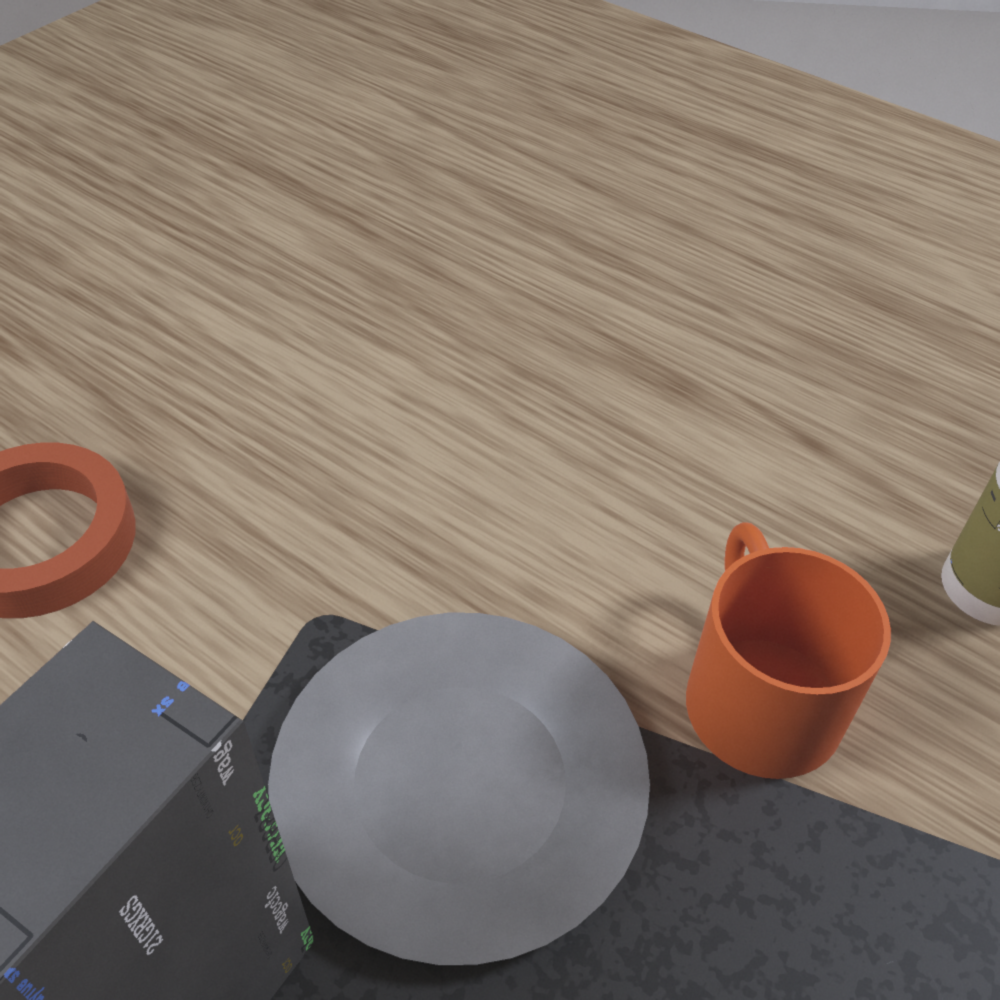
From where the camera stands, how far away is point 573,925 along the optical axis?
471mm

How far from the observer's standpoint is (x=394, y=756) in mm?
532

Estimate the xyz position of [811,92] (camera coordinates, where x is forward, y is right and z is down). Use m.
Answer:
(0.955, 0.271, -0.355)

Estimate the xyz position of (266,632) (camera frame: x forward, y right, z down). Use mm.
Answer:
(582, -124, 70)

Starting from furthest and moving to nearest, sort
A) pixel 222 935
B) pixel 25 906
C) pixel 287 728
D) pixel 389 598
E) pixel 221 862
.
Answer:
pixel 389 598 → pixel 287 728 → pixel 222 935 → pixel 221 862 → pixel 25 906

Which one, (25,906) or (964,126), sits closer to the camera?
(25,906)

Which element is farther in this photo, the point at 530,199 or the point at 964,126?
the point at 964,126

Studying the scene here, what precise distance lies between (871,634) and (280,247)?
50.4 centimetres

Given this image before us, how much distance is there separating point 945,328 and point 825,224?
0.132m

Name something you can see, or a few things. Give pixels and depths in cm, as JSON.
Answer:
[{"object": "mug", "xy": [788, 641], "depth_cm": 57.4}]

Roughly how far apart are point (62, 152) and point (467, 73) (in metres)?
0.347

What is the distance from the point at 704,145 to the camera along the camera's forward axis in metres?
0.897

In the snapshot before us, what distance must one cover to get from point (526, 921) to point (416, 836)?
2.57 inches

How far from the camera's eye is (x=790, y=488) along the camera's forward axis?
65.6 cm

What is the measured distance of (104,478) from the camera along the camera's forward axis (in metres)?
0.619

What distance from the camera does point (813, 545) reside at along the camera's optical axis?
2.060 ft

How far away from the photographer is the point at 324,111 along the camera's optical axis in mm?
920

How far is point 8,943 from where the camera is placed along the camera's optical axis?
28.5 centimetres
